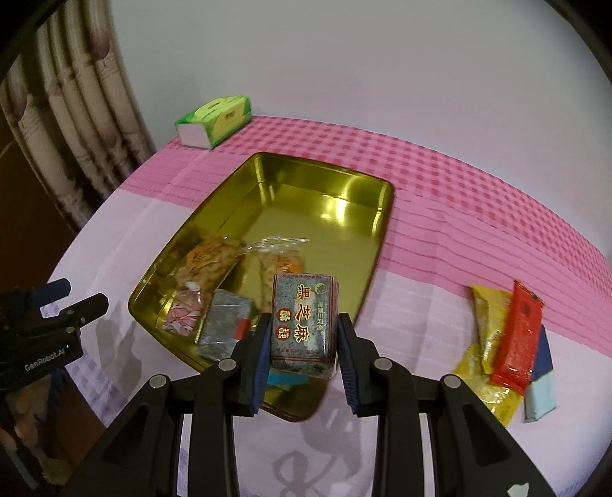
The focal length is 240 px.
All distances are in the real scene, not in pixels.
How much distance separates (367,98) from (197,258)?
38.3cm

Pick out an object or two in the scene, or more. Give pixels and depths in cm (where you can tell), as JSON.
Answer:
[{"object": "green tissue box", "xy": [214, 118], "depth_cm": 34.0}, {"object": "yellow packet", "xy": [487, 344], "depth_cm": 15.2}, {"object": "grey sesame-cake packet", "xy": [304, 322], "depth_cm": 10.7}, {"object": "gold tin", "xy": [329, 179], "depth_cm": 26.2}, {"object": "blue packet", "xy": [541, 378]}, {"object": "red bar", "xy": [518, 336]}]

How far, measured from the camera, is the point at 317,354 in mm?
99

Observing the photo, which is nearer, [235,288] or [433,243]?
[235,288]

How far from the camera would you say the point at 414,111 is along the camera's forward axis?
0.323m

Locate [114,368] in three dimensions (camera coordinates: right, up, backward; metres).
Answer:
(-0.200, -0.115, -0.168)

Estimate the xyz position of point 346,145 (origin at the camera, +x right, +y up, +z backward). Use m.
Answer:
(0.069, 0.188, -0.357)

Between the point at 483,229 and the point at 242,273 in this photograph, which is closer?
the point at 242,273

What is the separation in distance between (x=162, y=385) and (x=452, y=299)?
24.2 cm

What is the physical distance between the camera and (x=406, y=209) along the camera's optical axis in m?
0.271

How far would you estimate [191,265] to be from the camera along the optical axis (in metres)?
0.194

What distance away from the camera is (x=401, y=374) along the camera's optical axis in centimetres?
7.0

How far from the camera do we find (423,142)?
358mm

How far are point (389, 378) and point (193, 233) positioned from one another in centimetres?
21.4

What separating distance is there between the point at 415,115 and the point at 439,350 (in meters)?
0.374

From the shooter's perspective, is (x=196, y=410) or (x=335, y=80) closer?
(x=196, y=410)

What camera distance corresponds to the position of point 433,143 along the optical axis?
1.151 feet

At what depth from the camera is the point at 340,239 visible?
0.246 metres
